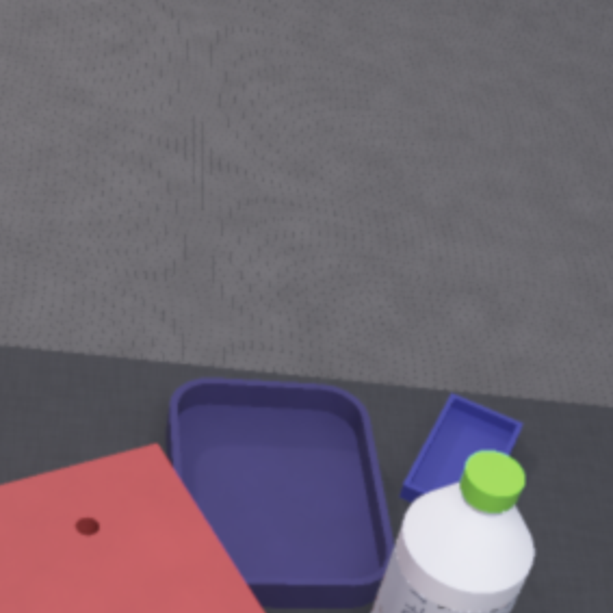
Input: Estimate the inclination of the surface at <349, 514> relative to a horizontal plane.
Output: 0 deg
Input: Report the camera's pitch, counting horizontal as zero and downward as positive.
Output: 40 deg
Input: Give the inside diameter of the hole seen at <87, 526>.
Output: 13 mm
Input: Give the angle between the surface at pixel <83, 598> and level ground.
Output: 0 deg
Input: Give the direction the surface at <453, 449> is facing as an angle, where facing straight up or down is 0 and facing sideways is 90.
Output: 0 deg
